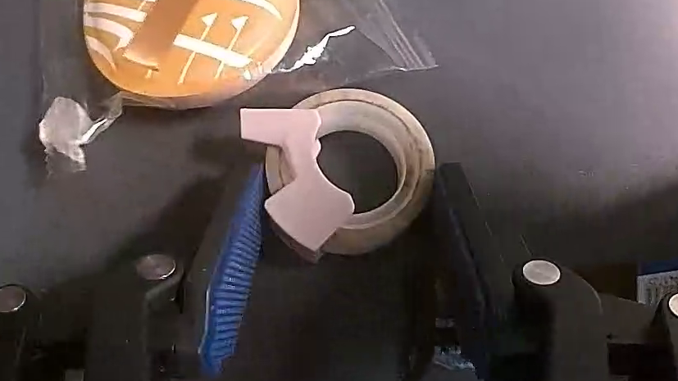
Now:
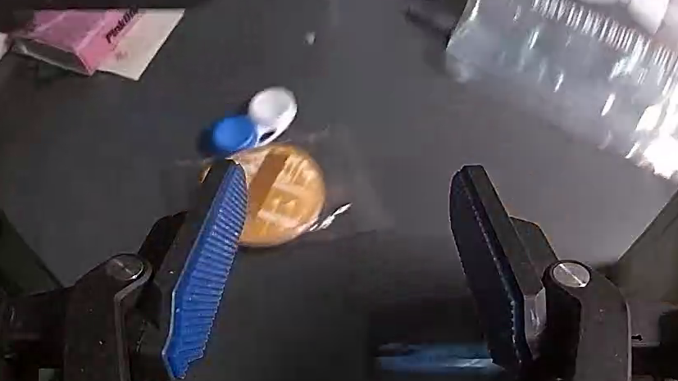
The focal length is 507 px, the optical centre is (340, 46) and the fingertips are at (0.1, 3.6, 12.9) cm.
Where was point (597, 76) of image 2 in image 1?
out of view
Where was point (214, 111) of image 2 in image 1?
out of view
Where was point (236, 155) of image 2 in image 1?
out of view
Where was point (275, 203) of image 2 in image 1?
[207, 23]
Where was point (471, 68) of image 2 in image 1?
out of view
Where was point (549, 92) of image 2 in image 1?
out of view
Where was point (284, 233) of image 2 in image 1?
[225, 79]
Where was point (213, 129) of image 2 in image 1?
out of view
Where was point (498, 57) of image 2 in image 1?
out of view
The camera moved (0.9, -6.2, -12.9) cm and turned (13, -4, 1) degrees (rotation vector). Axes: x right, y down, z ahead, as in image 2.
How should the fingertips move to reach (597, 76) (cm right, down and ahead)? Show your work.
Same point in image 1: out of view, so can't triangulate
Estimated depth: about 32.1 cm
Right of the camera: about 18.0 cm
Down from the camera: about 2.1 cm
Offset = (right, down, depth) - fingertips = (18.0, 2.1, 32.1) - (0.1, 3.6, 12.9) = (17.9, -1.5, 19.2) cm
Between the fingers? no
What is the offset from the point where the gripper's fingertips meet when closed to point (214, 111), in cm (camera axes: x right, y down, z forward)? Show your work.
Same point in image 1: out of view, so can't triangulate
Estimated depth: about 35.1 cm
Right of the camera: about -9.0 cm
Down from the camera: about 4.7 cm
Offset = (right, down, depth) - fingertips = (-9.0, 4.7, 35.1) - (0.1, 3.6, 12.9) = (-9.1, 1.1, 22.2) cm
Between the fingers? no
